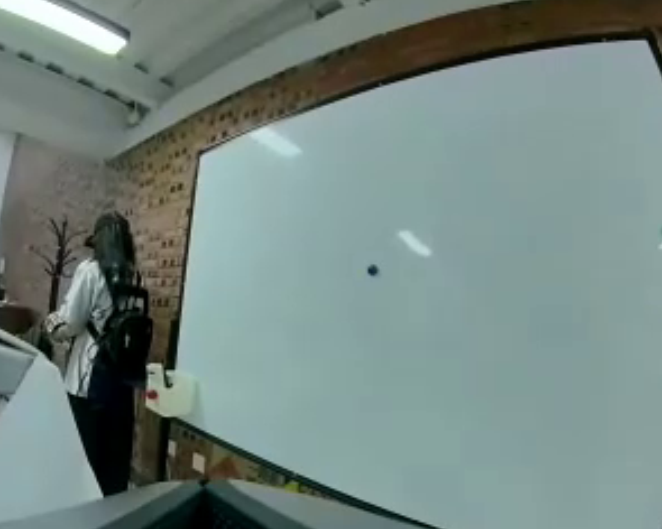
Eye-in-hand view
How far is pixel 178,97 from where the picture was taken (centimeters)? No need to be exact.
About 213 cm from the camera.
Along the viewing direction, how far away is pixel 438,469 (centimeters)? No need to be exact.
About 53 cm from the camera.
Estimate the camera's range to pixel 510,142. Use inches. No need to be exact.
That's 24 in.
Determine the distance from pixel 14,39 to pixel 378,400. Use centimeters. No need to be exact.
My estimate is 271 cm.
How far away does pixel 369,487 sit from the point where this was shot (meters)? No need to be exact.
Looks like 0.57 m.
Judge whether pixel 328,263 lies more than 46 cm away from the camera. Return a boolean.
true
